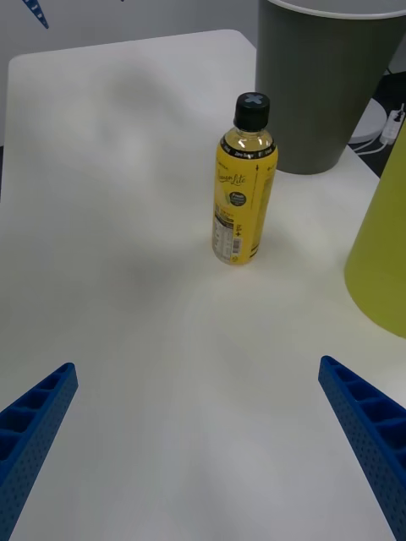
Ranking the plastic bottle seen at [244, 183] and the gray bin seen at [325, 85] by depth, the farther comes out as the gray bin.
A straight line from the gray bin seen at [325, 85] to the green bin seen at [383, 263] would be 9.7 inches long.
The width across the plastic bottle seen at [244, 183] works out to 2.4 inches.
